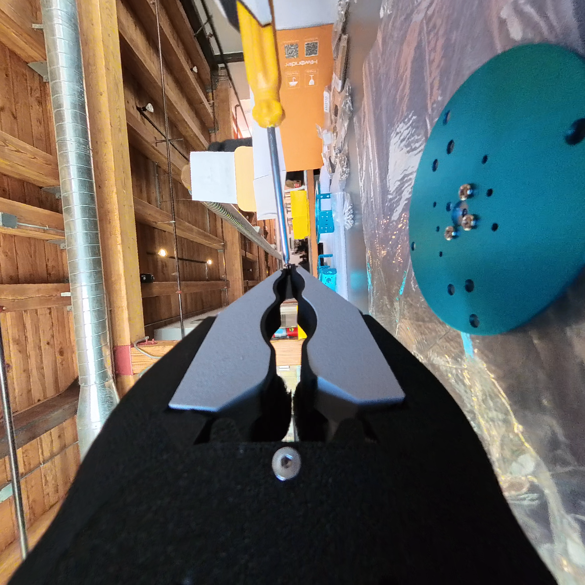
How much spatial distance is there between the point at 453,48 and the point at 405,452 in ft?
0.44

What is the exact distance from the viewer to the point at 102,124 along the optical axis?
8.596 feet

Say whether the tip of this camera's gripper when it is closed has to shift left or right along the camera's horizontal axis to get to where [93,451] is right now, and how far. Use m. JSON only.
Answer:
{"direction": "left", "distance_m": 0.044}

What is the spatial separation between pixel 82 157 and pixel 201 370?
10.449 feet

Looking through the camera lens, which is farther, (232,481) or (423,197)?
(423,197)

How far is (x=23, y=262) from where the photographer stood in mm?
2334

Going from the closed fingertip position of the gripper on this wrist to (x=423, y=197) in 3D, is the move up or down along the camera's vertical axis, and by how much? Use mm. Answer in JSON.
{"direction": "up", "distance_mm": 27}

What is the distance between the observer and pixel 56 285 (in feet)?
7.64

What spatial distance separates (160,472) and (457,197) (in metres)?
0.11

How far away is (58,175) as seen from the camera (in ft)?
7.92

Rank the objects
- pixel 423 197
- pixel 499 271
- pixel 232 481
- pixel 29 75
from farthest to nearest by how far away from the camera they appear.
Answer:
1. pixel 29 75
2. pixel 423 197
3. pixel 499 271
4. pixel 232 481

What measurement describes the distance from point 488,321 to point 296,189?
1.70 meters

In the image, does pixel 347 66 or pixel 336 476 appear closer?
pixel 336 476

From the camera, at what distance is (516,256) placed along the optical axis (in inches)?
2.44

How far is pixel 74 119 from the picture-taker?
223.8 cm

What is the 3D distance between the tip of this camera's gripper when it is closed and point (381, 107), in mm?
124

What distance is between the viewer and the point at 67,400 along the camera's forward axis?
7.852ft

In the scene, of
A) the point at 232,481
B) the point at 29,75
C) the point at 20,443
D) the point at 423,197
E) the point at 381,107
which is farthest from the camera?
the point at 29,75

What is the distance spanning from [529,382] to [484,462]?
28 millimetres

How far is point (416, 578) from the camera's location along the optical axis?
0.121 feet

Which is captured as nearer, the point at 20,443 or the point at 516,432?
the point at 516,432

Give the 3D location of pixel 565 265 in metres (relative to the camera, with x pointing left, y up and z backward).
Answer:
(-0.057, 0.006, -0.051)

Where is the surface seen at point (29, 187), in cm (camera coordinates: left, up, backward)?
(258.9, 103.6, -241.5)

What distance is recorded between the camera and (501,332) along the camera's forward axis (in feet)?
0.23

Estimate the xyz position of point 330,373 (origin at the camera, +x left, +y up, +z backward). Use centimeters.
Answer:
(-1.1, -2.4, -7.3)

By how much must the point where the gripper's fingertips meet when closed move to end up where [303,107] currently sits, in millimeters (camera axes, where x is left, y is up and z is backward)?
(-17, 278, -235)

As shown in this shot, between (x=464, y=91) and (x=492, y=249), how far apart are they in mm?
52
